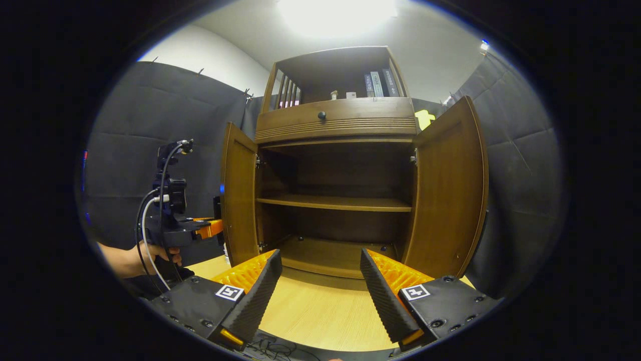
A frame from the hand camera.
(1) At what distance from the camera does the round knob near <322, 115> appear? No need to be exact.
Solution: 47 centimeters.
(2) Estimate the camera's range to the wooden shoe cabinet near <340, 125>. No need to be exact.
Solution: 46 centimeters.
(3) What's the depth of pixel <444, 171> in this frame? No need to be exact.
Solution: 23 centimeters.
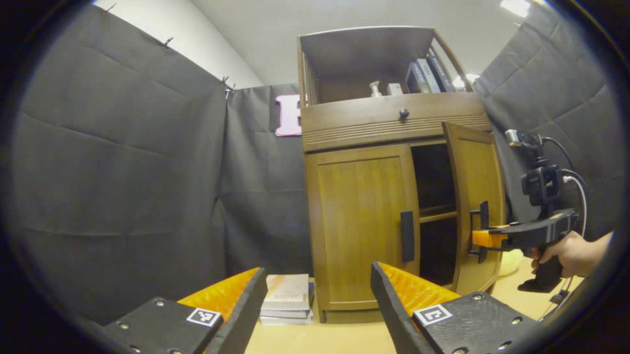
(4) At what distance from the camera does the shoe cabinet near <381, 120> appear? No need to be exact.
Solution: 32 centimeters.
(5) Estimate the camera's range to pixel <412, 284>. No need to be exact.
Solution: 10 centimeters.
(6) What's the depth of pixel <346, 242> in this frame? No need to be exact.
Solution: 32 centimeters.
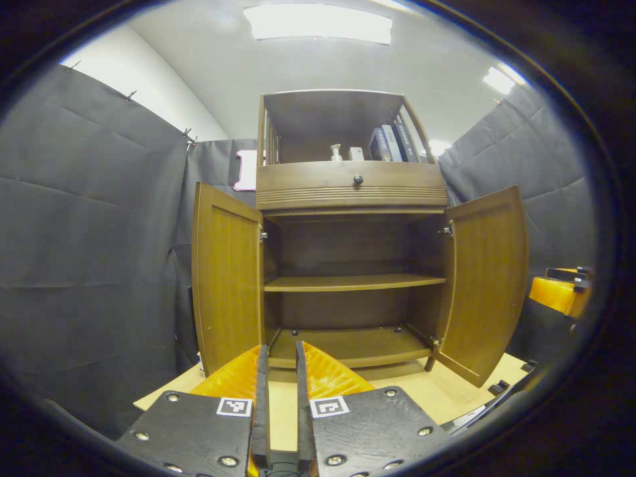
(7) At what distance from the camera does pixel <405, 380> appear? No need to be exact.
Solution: 52 centimeters.
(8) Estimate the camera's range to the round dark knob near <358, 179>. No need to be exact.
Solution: 60 centimeters.
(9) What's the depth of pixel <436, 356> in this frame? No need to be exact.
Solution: 51 centimeters.
